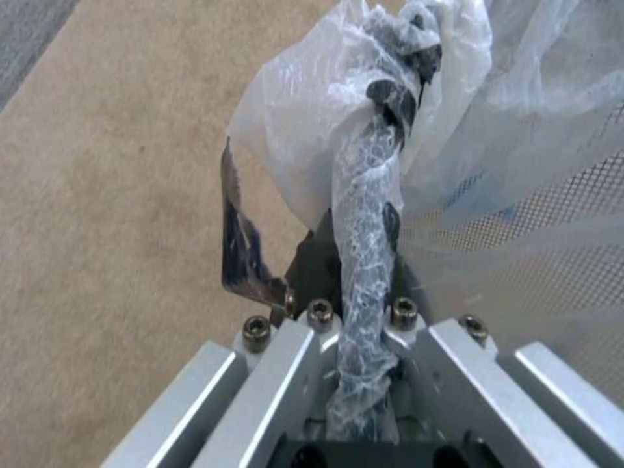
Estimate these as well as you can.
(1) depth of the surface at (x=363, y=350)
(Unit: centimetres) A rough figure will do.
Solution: Roughly 10 centimetres.
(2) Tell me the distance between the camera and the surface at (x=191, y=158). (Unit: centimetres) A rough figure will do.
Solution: Roughly 48 centimetres.
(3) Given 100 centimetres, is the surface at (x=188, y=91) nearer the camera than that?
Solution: Yes.
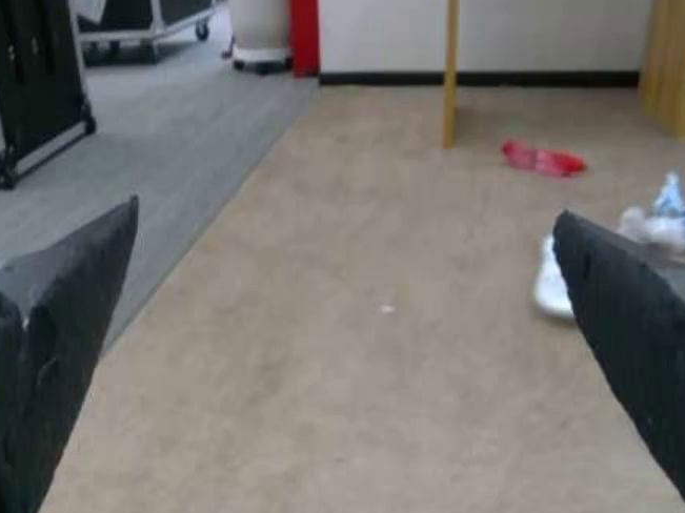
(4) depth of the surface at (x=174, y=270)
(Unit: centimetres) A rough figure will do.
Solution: Roughly 109 centimetres.
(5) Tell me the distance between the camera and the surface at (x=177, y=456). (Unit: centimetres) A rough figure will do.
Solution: Roughly 71 centimetres.
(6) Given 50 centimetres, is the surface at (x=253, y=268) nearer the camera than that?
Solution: No.
